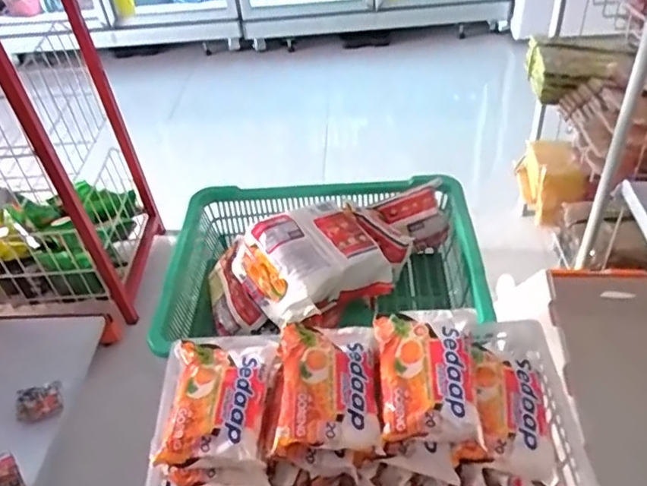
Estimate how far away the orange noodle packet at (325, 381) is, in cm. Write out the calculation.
Opposite edges: (325, 329), (326, 449)
Physical span ≈ 13.0 cm
Span in pixels = sqrt((326 - 325)^2 + (449 - 329)^2) = 120 px
Focal length ≈ 570 px
Distance = focal length * physical span / span in pixels = 570 * 13.0 / 120 = 61.8 cm
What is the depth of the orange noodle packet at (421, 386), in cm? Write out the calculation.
Opposite edges: (429, 310), (430, 441)
Physical span ≈ 14.0 cm
Span in pixels = sqrt((430 - 429)^2 + (441 - 310)^2) = 131 px
Distance = focal length * physical span / span in pixels = 570 * 14.0 / 131 = 60.9 cm
